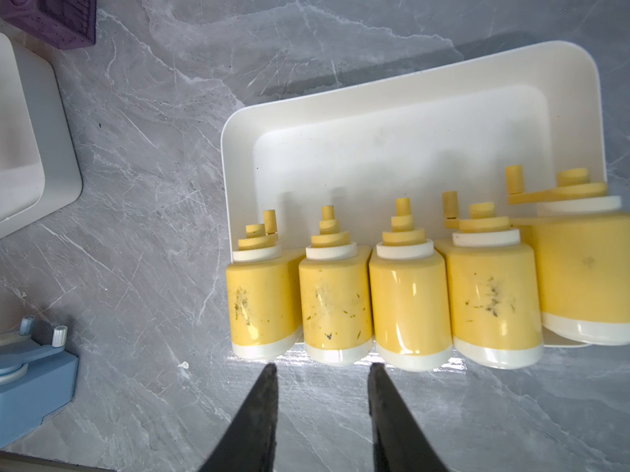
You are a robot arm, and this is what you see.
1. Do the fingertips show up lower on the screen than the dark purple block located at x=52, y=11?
Yes.
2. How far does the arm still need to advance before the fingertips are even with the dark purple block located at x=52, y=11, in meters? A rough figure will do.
Approx. 0.28 m.
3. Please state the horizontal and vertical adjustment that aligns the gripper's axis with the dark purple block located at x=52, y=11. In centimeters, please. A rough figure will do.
Move 28 cm left and 15 cm up.
